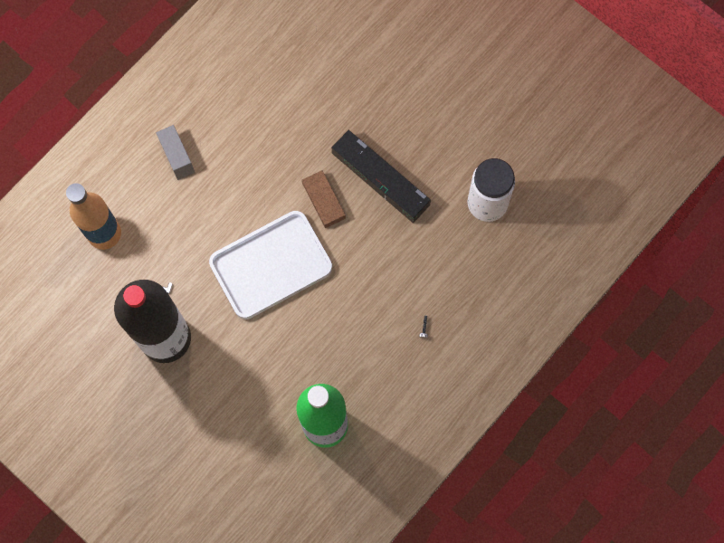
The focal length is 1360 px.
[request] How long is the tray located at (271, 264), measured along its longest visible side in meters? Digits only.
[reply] 0.18
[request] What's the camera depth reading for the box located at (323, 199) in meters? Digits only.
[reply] 2.35
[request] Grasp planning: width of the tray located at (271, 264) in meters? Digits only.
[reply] 0.13
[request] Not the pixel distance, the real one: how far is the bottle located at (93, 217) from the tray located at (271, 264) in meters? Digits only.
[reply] 0.32
